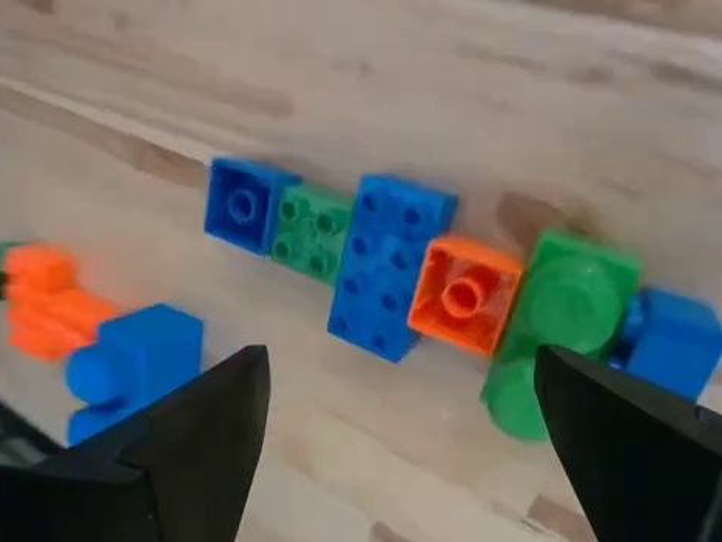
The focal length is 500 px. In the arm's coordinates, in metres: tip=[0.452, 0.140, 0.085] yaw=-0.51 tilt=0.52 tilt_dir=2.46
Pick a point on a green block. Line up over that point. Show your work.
Green block: pixel (315, 209)
Where the gripper would land: (495, 285)
Offset right in the image ≈ -0.069 m
Offset up in the image ≈ 0.021 m
Image right, in the arm's axes = (cos(yaw), sin(yaw)) = (cos(-0.51), sin(-0.51)) = (0.873, -0.488)
Image up, in the arm's axes = (-sin(yaw), cos(yaw)) = (0.488, 0.873)
Move = offset right × image right + offset up × image up = -0.069 × (0.873, -0.488) + 0.021 × (0.488, 0.873) = (-0.050, 0.052) m
Goal = tip + move = (0.452, 0.140) + (-0.050, 0.052) = (0.402, 0.192) m
Distance to move = √((-0.050)² + 0.052²) = 0.072 m
Already lined up (within 0.02 m)? 0.072 ≥ 0.02, so no
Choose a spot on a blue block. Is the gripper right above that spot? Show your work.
Blue block: pixel (247, 184)
Where the gripper would land: (495, 285)
Offset right in the image ≈ -0.100 m
Offset up in the image ≈ 0.029 m
Image right, in the arm's axes = (cos(yaw), sin(yaw)) = (cos(-0.51), sin(-0.51)) = (0.873, -0.488)
Image up, in the arm's axes = (-sin(yaw), cos(yaw)) = (0.488, 0.873)
Move = offset right × image right + offset up × image up = -0.100 × (0.873, -0.488) + 0.029 × (0.488, 0.873) = (-0.073, 0.074) m
Goal = tip + move = (0.452, 0.140) + (-0.073, 0.074) = (0.379, 0.214) m
Distance to move = √((-0.073)² + 0.074²) = 0.104 m
Lined up (within 0.02 m)? 0.104 ≥ 0.02, so no
